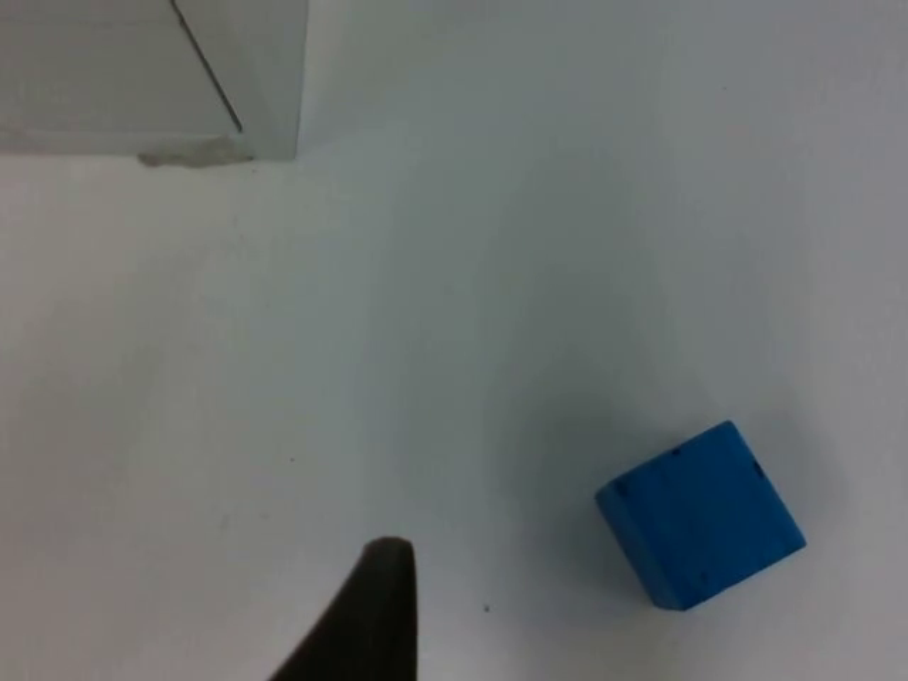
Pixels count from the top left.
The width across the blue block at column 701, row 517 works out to 6.2 cm.
